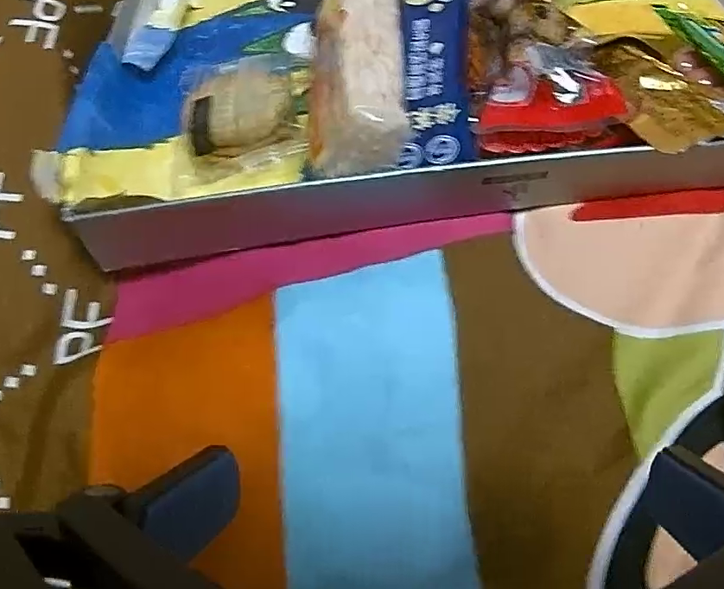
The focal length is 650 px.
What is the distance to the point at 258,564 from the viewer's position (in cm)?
18.4

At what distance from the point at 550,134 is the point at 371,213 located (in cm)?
7.3

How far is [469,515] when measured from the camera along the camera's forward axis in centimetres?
19.9

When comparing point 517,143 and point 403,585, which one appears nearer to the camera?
point 403,585

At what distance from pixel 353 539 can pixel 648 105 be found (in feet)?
0.615

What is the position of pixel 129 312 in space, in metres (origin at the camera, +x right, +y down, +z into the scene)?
(-0.094, 0.007, 0.246)

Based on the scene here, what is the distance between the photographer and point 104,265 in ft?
0.791

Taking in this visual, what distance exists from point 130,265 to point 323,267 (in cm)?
7.9

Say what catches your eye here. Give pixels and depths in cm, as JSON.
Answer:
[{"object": "shallow grey tray", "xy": [301, 220], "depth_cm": 22.9}, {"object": "pale rice cracker bar", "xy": [353, 78], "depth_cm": 21.8}, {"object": "red-edged packet", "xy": [539, 78], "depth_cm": 23.2}, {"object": "blue packet", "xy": [435, 69], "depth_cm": 25.1}, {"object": "cartoon-printed blanket", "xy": [370, 371], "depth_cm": 21.3}]

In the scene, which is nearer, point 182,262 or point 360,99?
point 360,99

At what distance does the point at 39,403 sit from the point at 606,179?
23.0 centimetres

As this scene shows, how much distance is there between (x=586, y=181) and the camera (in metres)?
0.224

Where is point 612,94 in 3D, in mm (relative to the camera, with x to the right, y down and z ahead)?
(95, -78, 225)

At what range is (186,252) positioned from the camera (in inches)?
9.39

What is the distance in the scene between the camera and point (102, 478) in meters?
0.202

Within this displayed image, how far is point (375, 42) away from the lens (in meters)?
0.240

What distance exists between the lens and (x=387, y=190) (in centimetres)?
21.9

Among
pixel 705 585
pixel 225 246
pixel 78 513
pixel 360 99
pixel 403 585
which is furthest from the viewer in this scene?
pixel 225 246
